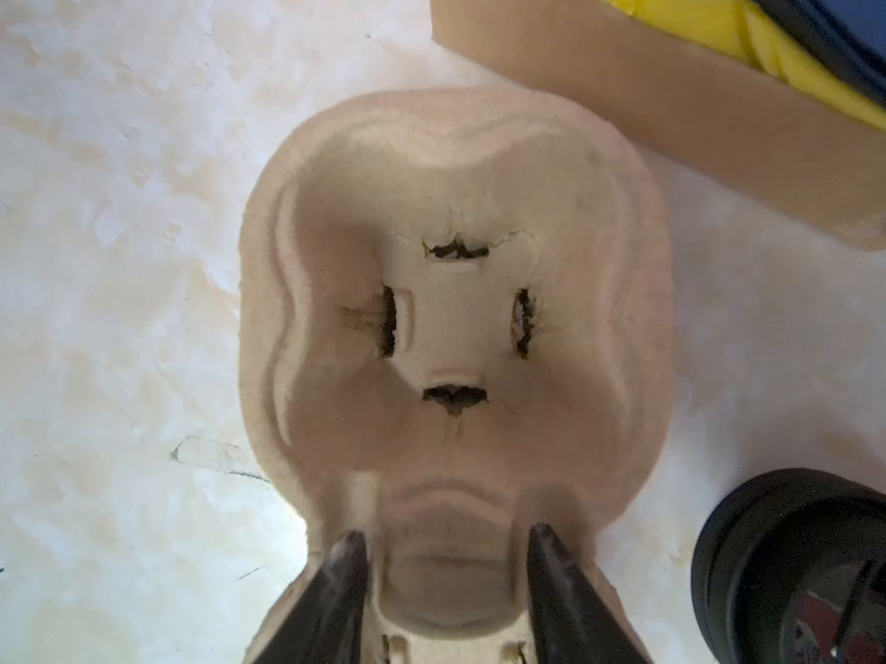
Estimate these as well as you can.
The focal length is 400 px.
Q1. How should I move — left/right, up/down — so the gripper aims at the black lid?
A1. right: 5 inches, down: 2 inches

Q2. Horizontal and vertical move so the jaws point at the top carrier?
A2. right: 0 inches, up: 1 inch

